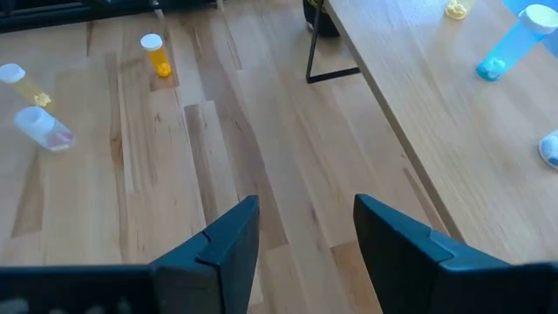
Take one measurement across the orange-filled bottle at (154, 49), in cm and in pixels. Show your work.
Actual span: about 6.3 cm
Opposite edges: (147, 34), (168, 75)
Span in the image = sqrt((168 - 147)^2 + (75 - 34)^2) = 46 px
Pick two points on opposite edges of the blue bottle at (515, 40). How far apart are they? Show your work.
Actual span: about 2.4 cm
Opposite edges: (508, 32), (526, 53)
Span in the image = sqrt((526 - 508)^2 + (53 - 32)^2) = 28 px
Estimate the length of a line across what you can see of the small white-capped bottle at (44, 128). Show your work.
Actual span: about 3.6 cm
Opposite edges: (35, 141), (53, 117)
Span in the image = sqrt((53 - 35)^2 + (141 - 117)^2) = 30 px
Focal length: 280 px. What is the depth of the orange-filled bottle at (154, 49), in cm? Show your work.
Distance = focal length * actual span / span in the image = 280 * 6.3 / 46 = 38.3 cm
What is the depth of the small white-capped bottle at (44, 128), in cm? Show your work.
Distance = focal length * actual span / span in the image = 280 * 3.6 / 30 = 33.6 cm
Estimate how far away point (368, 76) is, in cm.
26.8
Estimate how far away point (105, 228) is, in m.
0.328
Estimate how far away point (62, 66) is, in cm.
42.9
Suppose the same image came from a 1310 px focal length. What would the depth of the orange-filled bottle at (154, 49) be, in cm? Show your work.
Distance = focal length * actual span / span in the image = 1310 * 6.3 / 46 = 179.4 cm
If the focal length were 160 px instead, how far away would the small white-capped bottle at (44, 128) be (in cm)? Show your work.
Distance = focal length * actual span / span in the image = 160 * 3.6 / 30 = 19.2 cm
